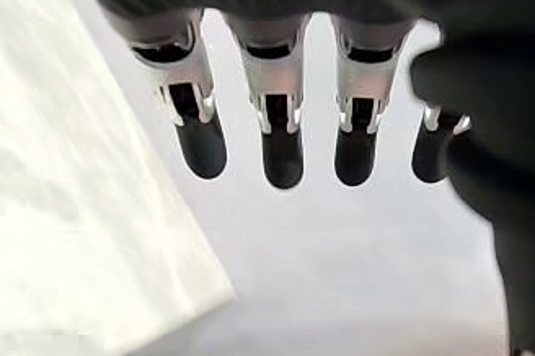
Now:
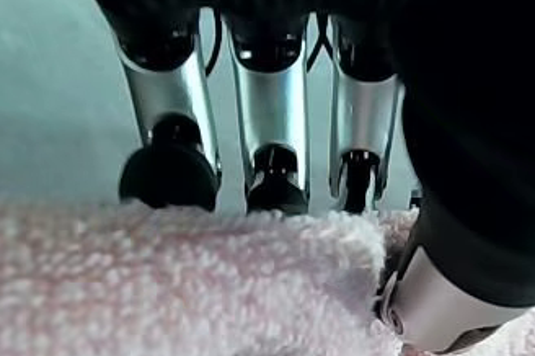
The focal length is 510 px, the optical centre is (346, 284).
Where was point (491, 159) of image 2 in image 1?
on the gripper
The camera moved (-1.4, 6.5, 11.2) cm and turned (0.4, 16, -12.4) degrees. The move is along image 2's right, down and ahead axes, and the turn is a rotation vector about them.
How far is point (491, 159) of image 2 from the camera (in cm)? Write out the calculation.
In image 1: it moves with the camera, so can't triangulate
Depth ≈ 6.0 cm
